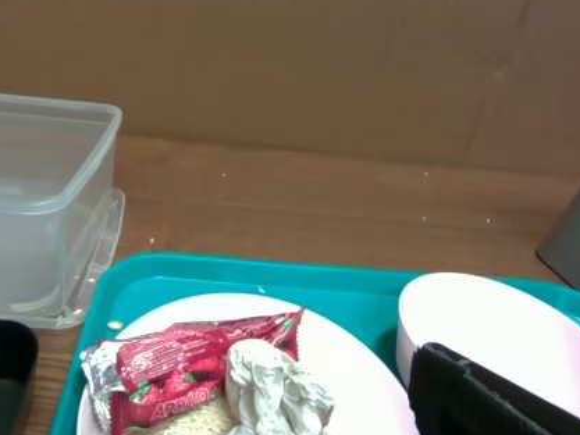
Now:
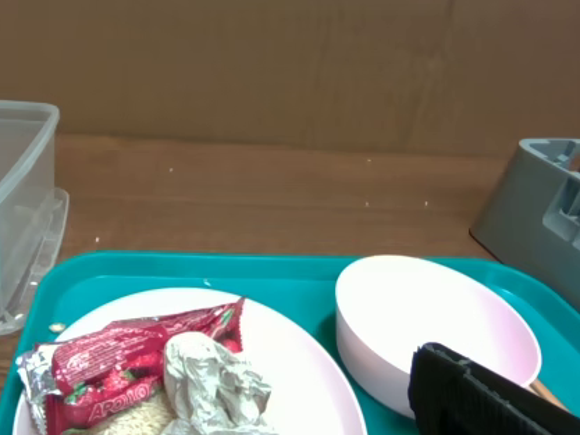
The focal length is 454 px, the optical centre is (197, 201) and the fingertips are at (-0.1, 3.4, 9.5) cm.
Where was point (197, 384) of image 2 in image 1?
[263, 392]
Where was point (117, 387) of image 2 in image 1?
[178, 388]
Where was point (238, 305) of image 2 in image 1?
[298, 314]
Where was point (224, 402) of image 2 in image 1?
[287, 412]
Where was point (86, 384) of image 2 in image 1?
[150, 383]
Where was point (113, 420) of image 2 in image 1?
[173, 421]
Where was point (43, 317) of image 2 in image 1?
[102, 314]
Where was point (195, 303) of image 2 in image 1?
[253, 310]
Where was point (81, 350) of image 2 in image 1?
[145, 350]
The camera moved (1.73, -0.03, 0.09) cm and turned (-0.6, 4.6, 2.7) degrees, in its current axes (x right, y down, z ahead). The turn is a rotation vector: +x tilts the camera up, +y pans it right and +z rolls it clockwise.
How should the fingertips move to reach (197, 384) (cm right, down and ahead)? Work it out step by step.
In image 1: (263, 392)
Lens distortion: small
Corrected for the turn = (263, 392) rotated by (0.6, -4.6, -2.7) degrees = (235, 382)
Parallax in x = 235 - 197 = 38 px
Pixels from centre = 235 - 197 = 38 px
Depth = (focal length * move right - pixels from centre * move ahead) / parallax = (454 * 1.73 - 38 * 0.09) / 38 = (785.42 - 3.42) / 38 = 782 / 38 = 20.6 cm
Right of the camera = (x - centre x) * depth / focal length = (197 - 197) * 20.6 / 454 = 0.0 cm
Down from the camera = (y - centre y) * depth / focal length = (384 - 201) * 20.6 / 454 = 8.3 cm
Offset = (right, down, depth) - fingertips = (0.0, 8.3, 20.6) - (-0.1, 3.4, 9.5) = (0.1, 4.9, 11.1) cm
Would closing now pinch that exact spot? no
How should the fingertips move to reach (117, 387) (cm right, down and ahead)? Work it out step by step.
In image 1: (178, 388)
Lens distortion: small
Corrected for the turn = (178, 388) rotated by (0.6, -4.6, -2.7) degrees = (150, 385)
Parallax in x = 150 - 117 = 33 px
Pixels from centre = 150 - 197 = -47 px
Depth = (focal length * move right - pixels from centre * move ahead) / parallax = (454 * 1.73 - (-47) * 0.09) / 33 = (785.42 - (-4.23)) / 33 = 789.65 / 33 = 23.9 cm
Right of the camera = (x - centre x) * depth / focal length = (117 - 197) * 23.9 / 454 = -4.2 cm
Down from the camera = (y - centre y) * depth / focal length = (387 - 201) * 23.9 / 454 = 9.8 cm
Offset = (right, down, depth) - fingertips = (-4.2, 9.8, 23.9) - (-0.1, 3.4, 9.5) = (-4.1, 6.4, 14.4) cm
Would closing now pinch that exact spot? no
